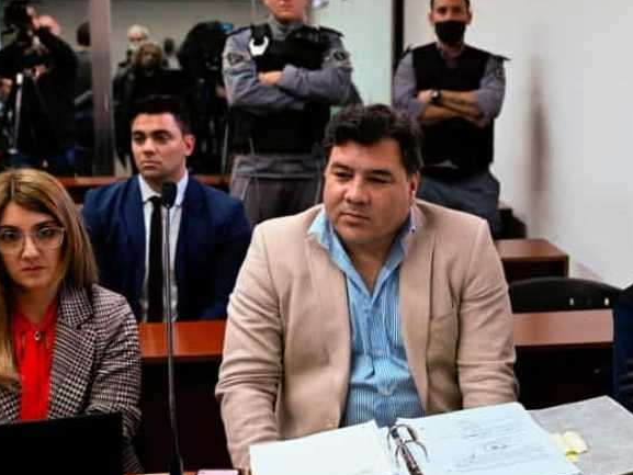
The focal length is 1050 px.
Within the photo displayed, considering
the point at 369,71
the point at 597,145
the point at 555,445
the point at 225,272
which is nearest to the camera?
the point at 555,445

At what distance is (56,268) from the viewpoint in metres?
2.28

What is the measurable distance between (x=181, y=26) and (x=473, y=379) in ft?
19.4

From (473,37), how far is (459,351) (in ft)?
14.5

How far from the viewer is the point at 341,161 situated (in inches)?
86.1

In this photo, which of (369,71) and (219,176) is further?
(369,71)

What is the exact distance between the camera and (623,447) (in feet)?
5.40

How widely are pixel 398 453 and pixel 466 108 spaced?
126 inches

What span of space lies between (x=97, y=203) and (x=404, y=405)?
149 cm

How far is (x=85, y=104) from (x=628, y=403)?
20.2 ft

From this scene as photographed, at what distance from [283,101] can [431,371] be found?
97.7 inches

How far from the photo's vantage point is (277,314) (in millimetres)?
2229

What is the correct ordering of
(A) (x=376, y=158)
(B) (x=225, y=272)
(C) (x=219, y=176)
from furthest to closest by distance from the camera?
1. (C) (x=219, y=176)
2. (B) (x=225, y=272)
3. (A) (x=376, y=158)

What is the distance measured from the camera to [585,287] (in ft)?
10.7

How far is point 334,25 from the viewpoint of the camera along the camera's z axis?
8.14 meters

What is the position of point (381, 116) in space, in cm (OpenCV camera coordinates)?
(14, -25, 220)

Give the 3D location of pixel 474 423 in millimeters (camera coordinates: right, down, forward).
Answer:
(267, 315, 1758)

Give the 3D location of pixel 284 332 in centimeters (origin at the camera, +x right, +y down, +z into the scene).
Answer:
(-7, 20, 223)

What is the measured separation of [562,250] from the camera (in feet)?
15.4

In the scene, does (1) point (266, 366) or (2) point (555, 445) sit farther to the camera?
(1) point (266, 366)

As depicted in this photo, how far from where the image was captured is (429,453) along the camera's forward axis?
1666 mm

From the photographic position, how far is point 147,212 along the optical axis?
328cm

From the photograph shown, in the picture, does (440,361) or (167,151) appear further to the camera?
(167,151)
